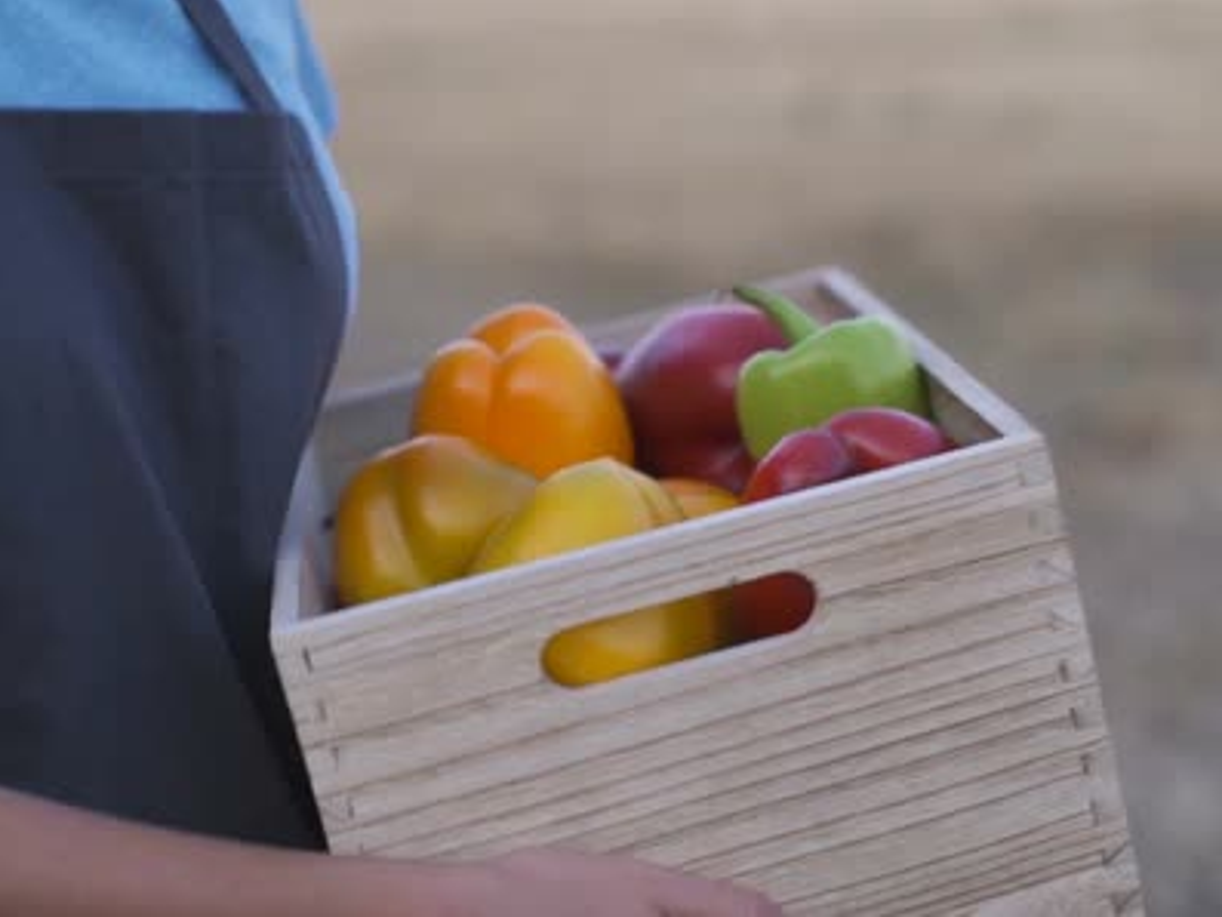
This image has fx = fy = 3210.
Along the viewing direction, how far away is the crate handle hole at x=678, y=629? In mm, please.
1242 mm
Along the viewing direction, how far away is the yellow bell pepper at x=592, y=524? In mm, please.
1252 mm
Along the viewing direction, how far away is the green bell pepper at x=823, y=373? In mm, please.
1344 mm
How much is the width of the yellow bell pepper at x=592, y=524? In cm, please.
8.5 cm
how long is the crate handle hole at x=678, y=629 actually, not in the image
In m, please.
0.107 m
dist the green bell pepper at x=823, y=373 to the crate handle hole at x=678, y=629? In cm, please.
15.7 cm
